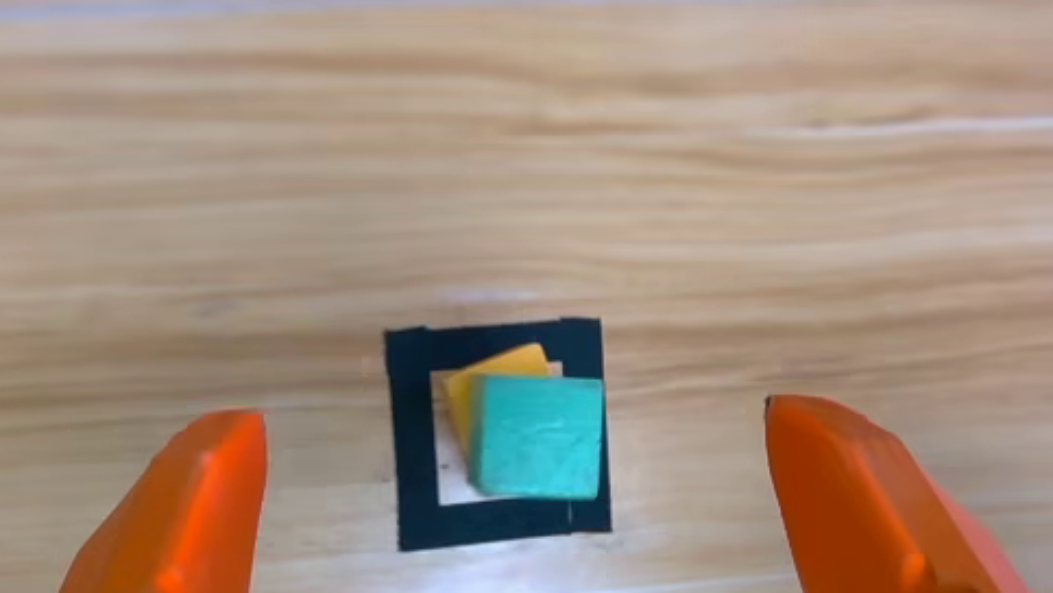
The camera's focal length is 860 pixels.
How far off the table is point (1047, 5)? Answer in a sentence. Measured up from the table, point (1047, 5) is at 0.0 cm.
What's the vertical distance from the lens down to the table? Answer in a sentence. The camera is 40.0 cm above the table.
